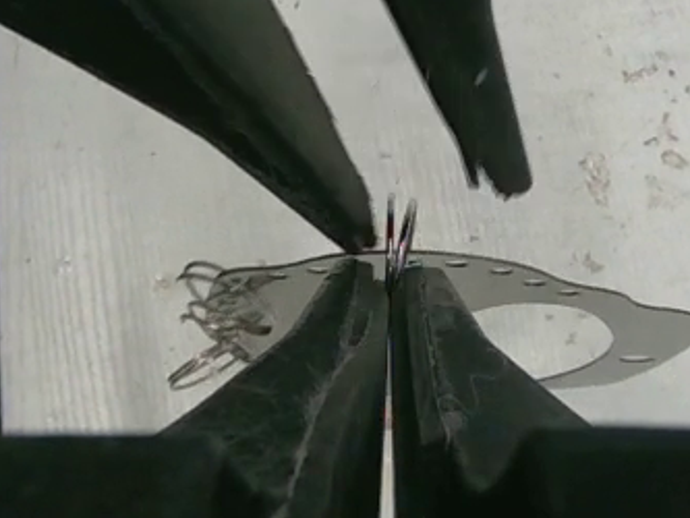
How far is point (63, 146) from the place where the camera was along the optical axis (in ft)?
1.14

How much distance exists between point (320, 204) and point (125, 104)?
0.24 meters

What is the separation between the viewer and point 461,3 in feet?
0.34

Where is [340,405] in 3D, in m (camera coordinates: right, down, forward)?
(0.000, 0.014, 0.091)

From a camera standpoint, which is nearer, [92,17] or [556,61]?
[92,17]

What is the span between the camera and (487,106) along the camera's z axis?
117 mm

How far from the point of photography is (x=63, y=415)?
0.32m

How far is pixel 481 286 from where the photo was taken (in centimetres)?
33.0

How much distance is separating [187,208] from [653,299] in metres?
0.18

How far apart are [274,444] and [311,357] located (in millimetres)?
25

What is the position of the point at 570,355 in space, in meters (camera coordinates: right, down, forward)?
(0.082, 0.034, 0.324)

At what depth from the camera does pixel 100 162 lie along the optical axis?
13.55 inches

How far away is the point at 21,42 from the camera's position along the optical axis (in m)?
0.36

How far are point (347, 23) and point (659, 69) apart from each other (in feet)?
0.42

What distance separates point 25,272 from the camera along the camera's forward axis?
0.33 metres

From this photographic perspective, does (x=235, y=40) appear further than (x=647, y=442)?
Yes

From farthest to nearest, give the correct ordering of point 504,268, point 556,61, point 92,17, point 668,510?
point 556,61, point 504,268, point 92,17, point 668,510

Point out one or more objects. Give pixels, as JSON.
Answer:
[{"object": "keyring", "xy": [403, 235]}]
